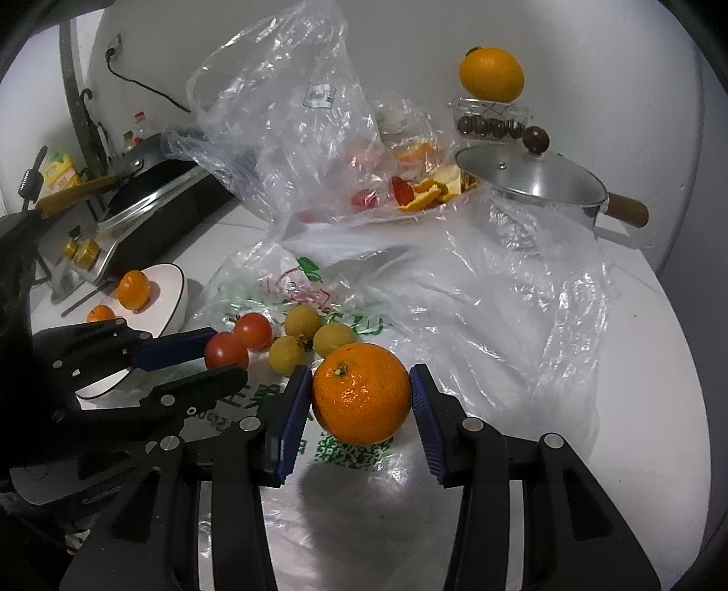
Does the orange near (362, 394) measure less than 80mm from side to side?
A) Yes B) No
A)
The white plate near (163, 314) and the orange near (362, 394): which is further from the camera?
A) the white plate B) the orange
A)
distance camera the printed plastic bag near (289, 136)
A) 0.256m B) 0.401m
A)
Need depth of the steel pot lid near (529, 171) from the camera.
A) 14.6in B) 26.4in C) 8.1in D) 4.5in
C)
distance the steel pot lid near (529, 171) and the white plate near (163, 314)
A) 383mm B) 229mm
A)
